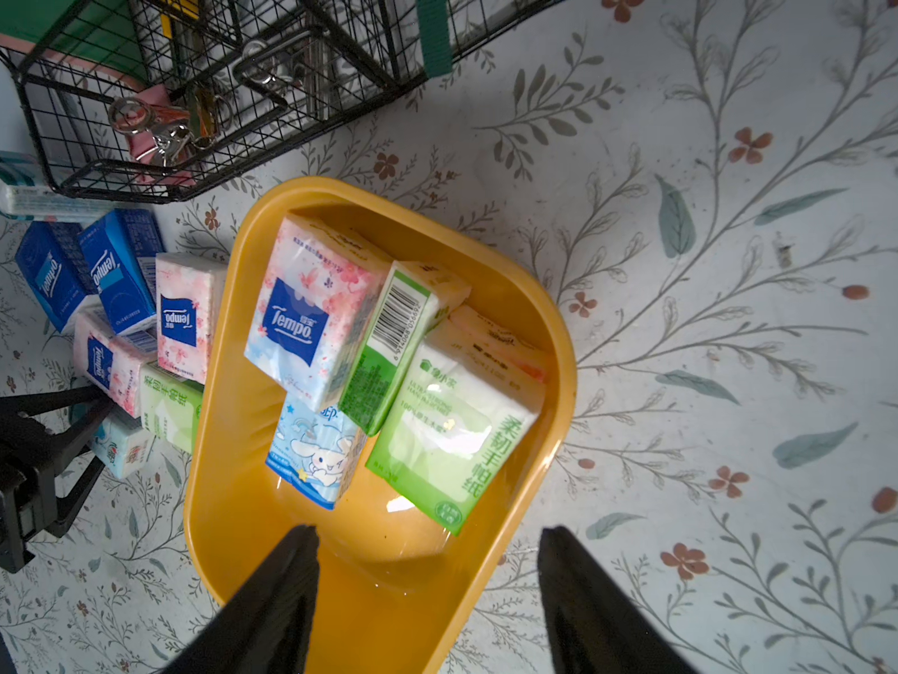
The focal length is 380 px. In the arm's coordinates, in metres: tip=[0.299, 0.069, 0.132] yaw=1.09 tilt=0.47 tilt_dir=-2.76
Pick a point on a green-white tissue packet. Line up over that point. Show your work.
Green-white tissue packet: at (466, 408)
Going straight down, the gripper lands at: (489, 439)
Offset right in the image: about -0.010 m
Offset up in the image: about 0.011 m
Image right, in the arm's axes = (cos(yaw), sin(yaw)) = (cos(1.09), sin(1.09)) = (0.462, 0.887)
Image up, in the arm's axes = (-sin(yaw), cos(yaw)) = (-0.887, 0.462)
Move = offset right * image right + offset up * image up = -0.010 * (0.462, 0.887) + 0.011 * (-0.887, 0.462) = (-0.014, -0.004) m
Goal = tip + move = (0.299, 0.069) + (-0.014, -0.004) = (0.285, 0.065) m
Distance to move = sqrt((-0.014)^2 + (-0.004)^2) = 0.015 m
Lined up before the move (within 0.02 m)? 0.015 < 0.02, so yes
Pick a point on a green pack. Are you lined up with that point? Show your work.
Green pack: at (424, 291)
Going straight down, the gripper lands at: (489, 439)
Offset right in the image: about -0.032 m
Offset up in the image: about 0.054 m
Image right, in the arm's axes = (cos(yaw), sin(yaw)) = (cos(1.09), sin(1.09)) = (0.462, 0.887)
Image up, in the arm's axes = (-sin(yaw), cos(yaw)) = (-0.887, 0.462)
Move = offset right * image right + offset up * image up = -0.032 * (0.462, 0.887) + 0.054 * (-0.887, 0.462) = (-0.063, -0.003) m
Goal = tip + move = (0.299, 0.069) + (-0.063, -0.003) = (0.236, 0.066) m
Distance to move = sqrt((-0.063)^2 + (-0.003)^2) = 0.063 m
Lined up (within 0.02 m)? 0.063 >= 0.02, so no
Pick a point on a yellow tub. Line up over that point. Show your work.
Yellow tub: at (402, 581)
Going straight down, the gripper lands at: (489, 439)
Offset right in the image: about -0.071 m
Offset up in the image: about -0.135 m
Image right, in the arm's axes = (cos(yaw), sin(yaw)) = (cos(1.09), sin(1.09)) = (0.462, 0.887)
Image up, in the arm's axes = (-sin(yaw), cos(yaw)) = (-0.887, 0.462)
Move = offset right * image right + offset up * image up = -0.071 * (0.462, 0.887) + (-0.135) * (-0.887, 0.462) = (0.087, -0.125) m
Goal = tip + move = (0.299, 0.069) + (0.087, -0.125) = (0.386, -0.056) m
Distance to move = sqrt(0.087^2 + (-0.125)^2) = 0.152 m
Lined up before the move (within 0.02 m)? 0.152 >= 0.02, so no
